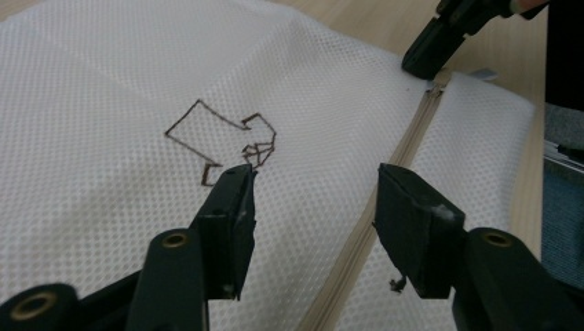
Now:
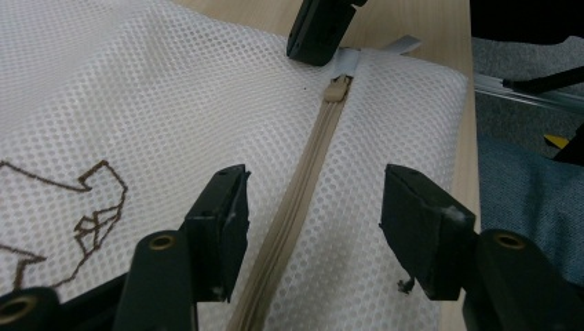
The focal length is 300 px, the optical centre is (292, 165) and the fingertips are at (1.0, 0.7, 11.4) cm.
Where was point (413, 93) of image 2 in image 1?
[491, 109]
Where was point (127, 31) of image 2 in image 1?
[276, 30]
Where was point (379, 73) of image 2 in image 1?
[464, 91]
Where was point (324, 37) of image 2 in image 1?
[436, 56]
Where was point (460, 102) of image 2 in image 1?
[527, 123]
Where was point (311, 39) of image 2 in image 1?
[426, 56]
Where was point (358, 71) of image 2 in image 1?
[448, 87]
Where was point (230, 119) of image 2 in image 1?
[348, 103]
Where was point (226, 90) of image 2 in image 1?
[344, 83]
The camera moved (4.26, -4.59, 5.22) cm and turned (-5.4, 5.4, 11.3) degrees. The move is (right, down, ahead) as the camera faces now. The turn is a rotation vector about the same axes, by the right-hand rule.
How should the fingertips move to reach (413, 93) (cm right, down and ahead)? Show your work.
Match in image 1: (491, 109)
Lens distortion: small
Corrected for the turn = (491, 109) rotated by (5.4, -5.4, -11.3) degrees = (441, 49)
Disparity in y = 49 - 93 = -44 px
Pixels from centre = 49 - 165 = -116 px
Depth = (focal length * move down - pixels from centre * move ahead) / disparity = (300 * (-4.59) - (-116) * 5.22) / (-44) = (-1377 - (-605.52)) / (-44) = -771.48 / (-44) = 17.5 cm
Right of the camera = (x - centre x) * depth / focal length = (413 - 292) * 17.5 / 300 = 7.1 cm
Down from the camera = (y - centre y) * depth / focal length = (93 - 165) * 17.5 / 300 = -4.2 cm
From the fingertips = (right, down, depth) - fingertips = (7.1, -4.2, 17.5) - (1.0, 0.7, 11.4) = (6.1, -4.9, 6.1) cm
Between the fingers? no
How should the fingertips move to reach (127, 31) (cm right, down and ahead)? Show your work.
Match in image 1: (276, 30)
Lens distortion: small
Corrected for the turn = (276, 30) rotated by (5.4, -5.4, -11.3) degrees = (215, 1)
Disparity in x = 215 - 127 = 88 px
Pixels from centre = 215 - 292 = -77 px
Depth = (focal length * move right - pixels from centre * move ahead) / disparity = (300 * 4.26 - (-77) * 5.22) / 88 = (1278 - (-401.94)) / 88 = 1679.94 / 88 = 19.1 cm
Right of the camera: about -10.6 cm
Down from the camera: about -8.7 cm
From the fingertips = (right, down, depth) - fingertips = (-10.6, -8.7, 19.1) - (1.0, 0.7, 11.4) = (-11.6, -9.4, 7.7) cm
Between the fingers? no
